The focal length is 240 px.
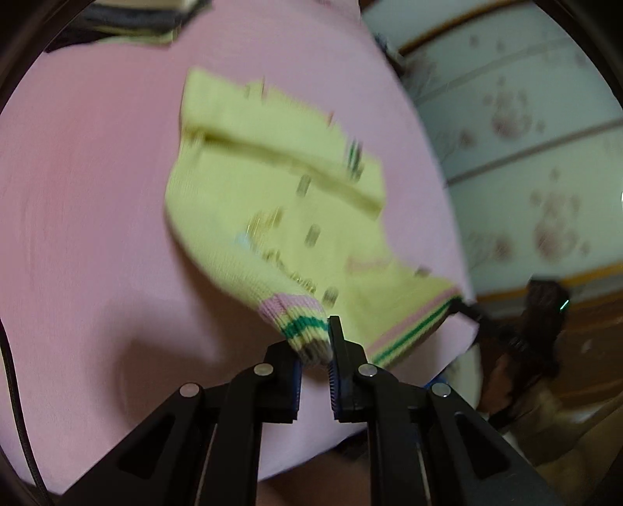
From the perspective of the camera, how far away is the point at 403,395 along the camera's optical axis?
0.065m

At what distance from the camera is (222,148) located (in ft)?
0.732

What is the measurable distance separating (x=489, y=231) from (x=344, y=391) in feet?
4.641

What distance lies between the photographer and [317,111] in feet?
1.189

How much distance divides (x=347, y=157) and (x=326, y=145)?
0.045m

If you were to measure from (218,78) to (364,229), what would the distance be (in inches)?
12.14

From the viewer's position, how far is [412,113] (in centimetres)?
76.4

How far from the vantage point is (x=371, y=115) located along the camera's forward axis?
49.7 centimetres

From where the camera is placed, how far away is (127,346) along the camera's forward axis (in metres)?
0.134

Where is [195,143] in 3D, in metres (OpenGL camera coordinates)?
(-0.115, 0.121, -0.199)

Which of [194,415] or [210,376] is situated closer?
[194,415]

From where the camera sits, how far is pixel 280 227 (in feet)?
0.793

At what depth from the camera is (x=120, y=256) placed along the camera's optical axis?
0.144m

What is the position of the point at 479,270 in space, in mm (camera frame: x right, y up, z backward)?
(960, -39, -1113)

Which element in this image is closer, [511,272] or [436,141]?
[511,272]

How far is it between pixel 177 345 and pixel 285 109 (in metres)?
0.341

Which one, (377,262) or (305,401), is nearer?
(305,401)

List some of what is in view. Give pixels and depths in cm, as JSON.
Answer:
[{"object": "cardigan", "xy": [272, 217], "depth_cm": 23.9}]
